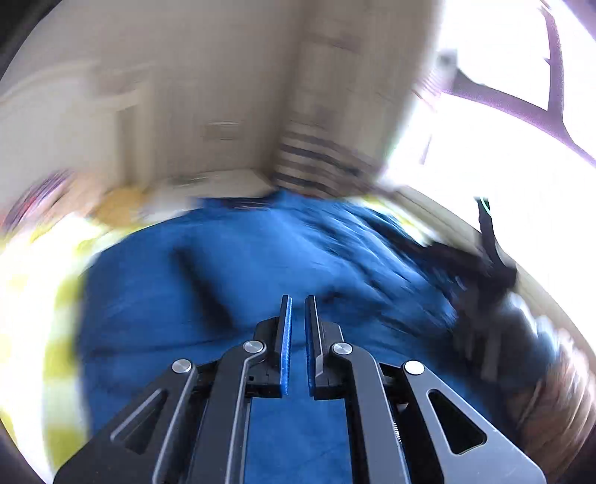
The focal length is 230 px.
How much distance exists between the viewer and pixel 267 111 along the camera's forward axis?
99.6 cm

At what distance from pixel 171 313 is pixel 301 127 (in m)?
0.864

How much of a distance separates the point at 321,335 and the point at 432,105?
68.6 cm

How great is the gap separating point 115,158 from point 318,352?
111.8cm

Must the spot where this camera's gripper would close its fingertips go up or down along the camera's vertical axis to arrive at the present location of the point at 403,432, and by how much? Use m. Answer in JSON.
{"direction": "down", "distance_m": 0.021}

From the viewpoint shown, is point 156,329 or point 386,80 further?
point 386,80

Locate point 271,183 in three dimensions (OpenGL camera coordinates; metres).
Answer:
(-0.127, 0.291, -1.000)

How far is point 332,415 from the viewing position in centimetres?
14.7

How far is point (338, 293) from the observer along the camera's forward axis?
0.250 metres

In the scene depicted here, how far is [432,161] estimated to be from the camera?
0.910 m

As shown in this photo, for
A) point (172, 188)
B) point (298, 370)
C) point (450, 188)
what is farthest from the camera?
point (172, 188)

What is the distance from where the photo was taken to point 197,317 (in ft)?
0.689

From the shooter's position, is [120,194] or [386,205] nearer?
[386,205]

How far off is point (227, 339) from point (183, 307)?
62 mm

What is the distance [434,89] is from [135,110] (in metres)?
1.089

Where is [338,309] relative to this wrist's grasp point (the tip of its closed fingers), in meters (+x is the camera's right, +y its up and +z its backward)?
(0.042, -0.031, -0.110)

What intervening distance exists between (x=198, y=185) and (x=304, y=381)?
0.904 metres

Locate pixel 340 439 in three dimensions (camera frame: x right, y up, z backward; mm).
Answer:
(31, -147, -129)

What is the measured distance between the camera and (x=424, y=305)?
10.17 inches

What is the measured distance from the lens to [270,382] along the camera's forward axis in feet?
0.208

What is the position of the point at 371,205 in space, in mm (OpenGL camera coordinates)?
(193, 114, -587)

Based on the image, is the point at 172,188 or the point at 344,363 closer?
the point at 344,363

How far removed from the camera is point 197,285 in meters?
0.240

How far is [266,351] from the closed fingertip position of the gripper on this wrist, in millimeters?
56

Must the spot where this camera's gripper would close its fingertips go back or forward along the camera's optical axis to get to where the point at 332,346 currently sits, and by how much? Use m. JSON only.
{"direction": "back", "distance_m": 0.053}

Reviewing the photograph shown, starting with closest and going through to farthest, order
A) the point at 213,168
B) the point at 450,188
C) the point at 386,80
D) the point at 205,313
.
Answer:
the point at 205,313 < the point at 386,80 < the point at 450,188 < the point at 213,168

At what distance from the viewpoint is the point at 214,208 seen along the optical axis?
366mm
